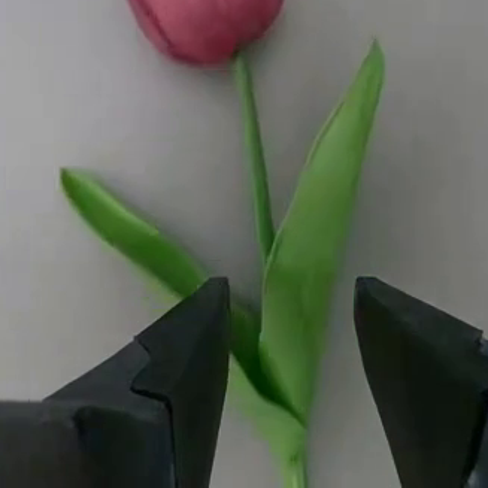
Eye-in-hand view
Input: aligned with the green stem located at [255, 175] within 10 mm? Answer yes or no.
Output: no
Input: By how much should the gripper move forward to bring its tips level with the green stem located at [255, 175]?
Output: About 0.028 m.
